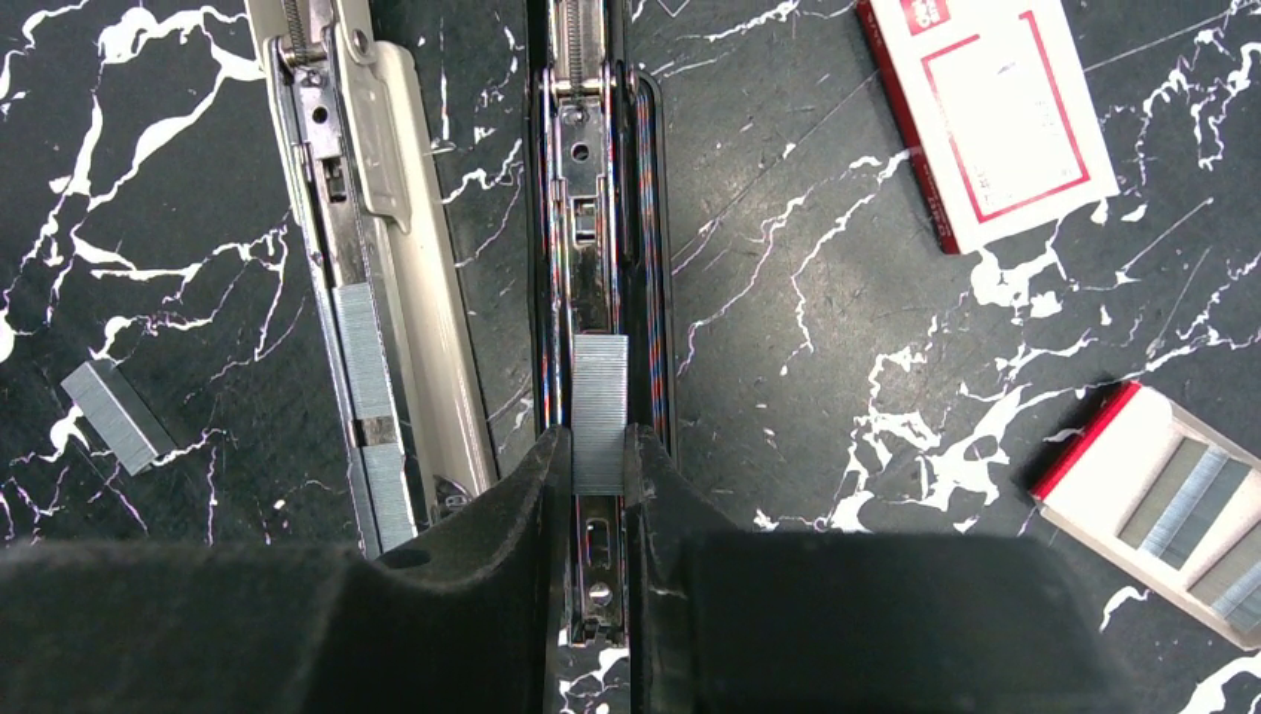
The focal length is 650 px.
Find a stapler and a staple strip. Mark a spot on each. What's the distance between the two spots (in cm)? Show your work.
Stapler: pixel (595, 208), depth ≈ 15.0 cm
Staple strip: pixel (363, 350), depth ≈ 16.0 cm
Gap across the image ≈ 6.7 cm
Depth gap = 16.0 - 15.0 = 1.0 cm
Straight-line distance = √(gap across the image² + depth gap²) = √(6.7² + 1.0²) = 6.8 cm
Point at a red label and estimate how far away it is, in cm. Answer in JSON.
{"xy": [989, 112], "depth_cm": 15.3}
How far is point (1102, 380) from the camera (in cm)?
17.0
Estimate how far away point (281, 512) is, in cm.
20.2
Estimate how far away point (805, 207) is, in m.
0.171
